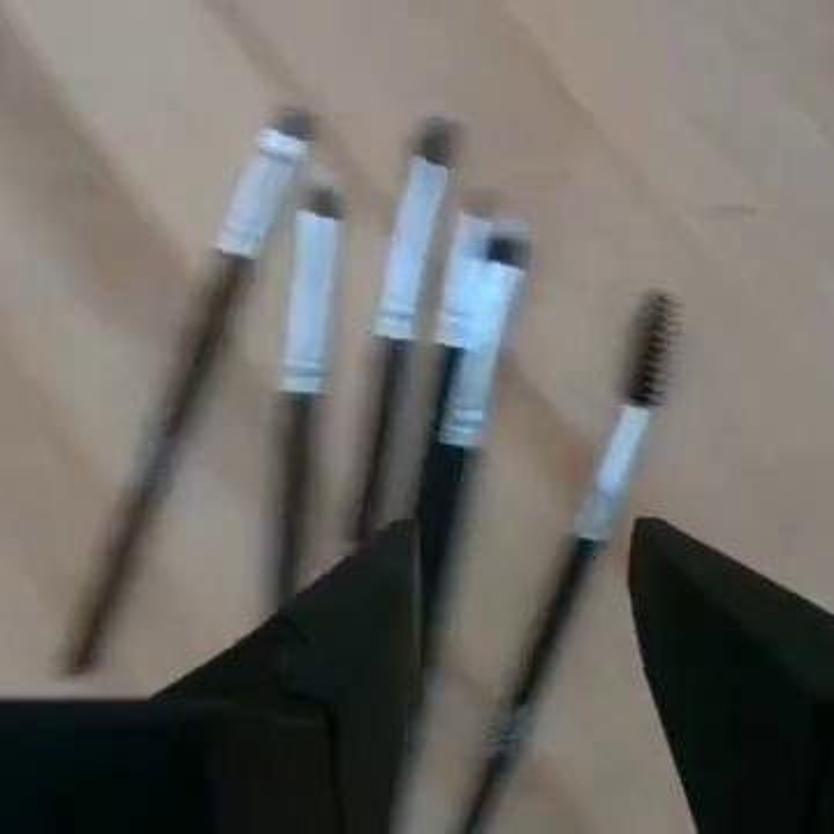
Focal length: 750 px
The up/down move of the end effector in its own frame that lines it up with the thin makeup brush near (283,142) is 5.5 centimeters up.
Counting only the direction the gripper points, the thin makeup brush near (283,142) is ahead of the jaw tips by 8.7 centimeters.
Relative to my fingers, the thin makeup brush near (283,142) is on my left.
